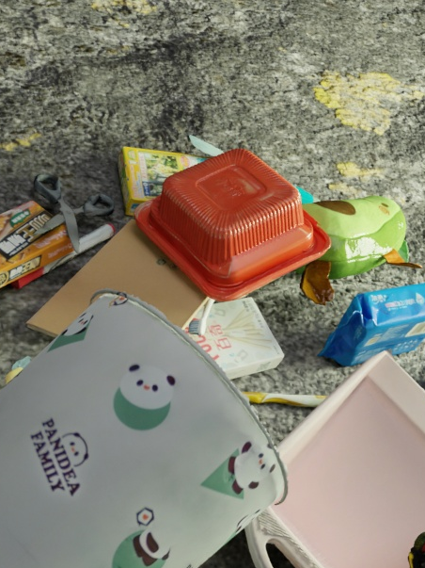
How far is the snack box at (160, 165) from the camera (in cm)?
105.7
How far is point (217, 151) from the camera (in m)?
1.096
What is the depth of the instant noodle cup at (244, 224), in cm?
95.3
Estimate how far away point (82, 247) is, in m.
0.939
